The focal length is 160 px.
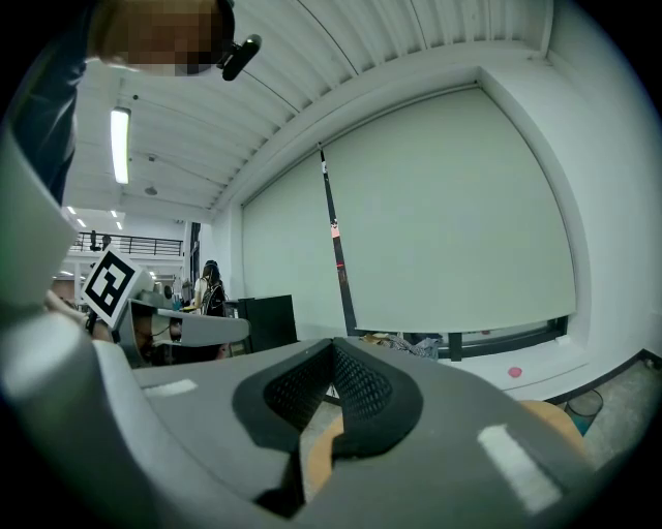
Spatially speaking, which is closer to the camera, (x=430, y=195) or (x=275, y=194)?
(x=430, y=195)

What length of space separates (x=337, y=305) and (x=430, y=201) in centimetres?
106.8

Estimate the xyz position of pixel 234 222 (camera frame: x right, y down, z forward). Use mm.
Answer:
(-1580, -597, 2170)

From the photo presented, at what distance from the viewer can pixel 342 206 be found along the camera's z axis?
4.276ft

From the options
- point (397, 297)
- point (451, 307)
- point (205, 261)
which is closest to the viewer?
point (451, 307)

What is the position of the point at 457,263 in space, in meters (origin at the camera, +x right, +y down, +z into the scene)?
(0.767, 0.022, 0.826)

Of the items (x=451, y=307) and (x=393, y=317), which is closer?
(x=451, y=307)

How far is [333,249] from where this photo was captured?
1335mm

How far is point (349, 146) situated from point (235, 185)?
5.750ft

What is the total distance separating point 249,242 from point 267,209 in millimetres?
586

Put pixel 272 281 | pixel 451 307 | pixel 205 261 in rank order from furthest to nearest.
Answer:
1. pixel 205 261
2. pixel 272 281
3. pixel 451 307

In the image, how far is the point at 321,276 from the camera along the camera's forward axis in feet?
4.591

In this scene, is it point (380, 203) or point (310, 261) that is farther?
point (310, 261)

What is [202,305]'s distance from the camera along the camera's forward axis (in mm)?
1386

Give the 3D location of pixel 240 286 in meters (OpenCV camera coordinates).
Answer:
(-1.419, 0.395, 2.122)

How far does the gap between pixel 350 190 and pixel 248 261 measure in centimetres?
173.5

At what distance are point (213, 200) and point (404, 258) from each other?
3243 millimetres

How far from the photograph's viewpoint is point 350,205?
126.7cm

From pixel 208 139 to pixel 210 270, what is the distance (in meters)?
1.571

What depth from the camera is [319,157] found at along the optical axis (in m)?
1.439

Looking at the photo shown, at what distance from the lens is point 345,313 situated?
50.29 inches

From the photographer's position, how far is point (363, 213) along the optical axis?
1203 mm

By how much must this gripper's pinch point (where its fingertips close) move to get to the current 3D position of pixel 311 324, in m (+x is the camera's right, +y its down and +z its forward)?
(-0.217, 0.579, 1.346)

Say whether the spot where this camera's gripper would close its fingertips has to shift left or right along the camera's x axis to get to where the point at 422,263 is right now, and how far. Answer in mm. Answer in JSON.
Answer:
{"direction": "right", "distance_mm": 592}

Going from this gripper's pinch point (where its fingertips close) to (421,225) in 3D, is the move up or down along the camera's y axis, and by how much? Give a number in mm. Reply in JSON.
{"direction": "up", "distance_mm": 288}

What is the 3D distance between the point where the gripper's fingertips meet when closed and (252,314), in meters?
0.900

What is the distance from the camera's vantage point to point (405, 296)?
1.028 meters
